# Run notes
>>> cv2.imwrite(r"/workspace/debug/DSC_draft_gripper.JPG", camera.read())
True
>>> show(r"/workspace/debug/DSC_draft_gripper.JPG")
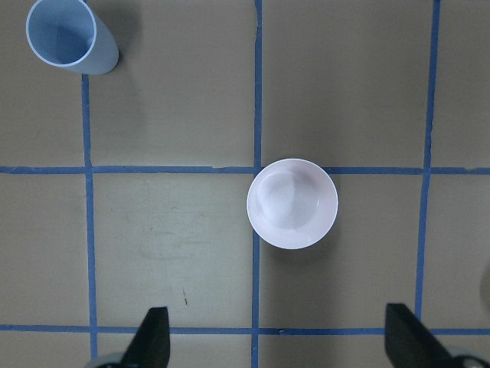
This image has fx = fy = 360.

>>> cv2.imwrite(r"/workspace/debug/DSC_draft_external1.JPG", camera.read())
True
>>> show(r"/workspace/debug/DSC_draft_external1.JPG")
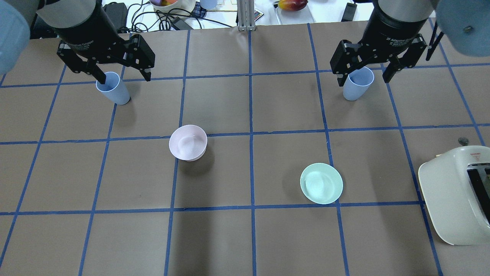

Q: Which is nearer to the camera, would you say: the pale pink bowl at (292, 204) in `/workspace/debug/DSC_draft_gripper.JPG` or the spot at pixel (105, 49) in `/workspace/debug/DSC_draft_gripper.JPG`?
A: the spot at pixel (105, 49) in `/workspace/debug/DSC_draft_gripper.JPG`
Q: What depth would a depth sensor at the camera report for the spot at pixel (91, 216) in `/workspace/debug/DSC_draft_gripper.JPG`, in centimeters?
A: 51.8 centimeters
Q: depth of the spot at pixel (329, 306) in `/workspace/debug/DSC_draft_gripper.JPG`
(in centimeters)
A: 53.5 centimeters
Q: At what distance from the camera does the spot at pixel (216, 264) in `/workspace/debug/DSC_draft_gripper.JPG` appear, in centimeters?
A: 52.6 centimeters
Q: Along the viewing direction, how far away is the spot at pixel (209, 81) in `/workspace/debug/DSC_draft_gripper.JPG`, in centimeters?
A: 49.2 centimeters
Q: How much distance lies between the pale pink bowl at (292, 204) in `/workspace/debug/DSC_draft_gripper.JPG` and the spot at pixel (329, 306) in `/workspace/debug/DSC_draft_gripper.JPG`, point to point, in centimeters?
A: 16.6 centimeters
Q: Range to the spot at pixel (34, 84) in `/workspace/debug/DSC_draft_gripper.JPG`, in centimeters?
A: 49.4 centimeters
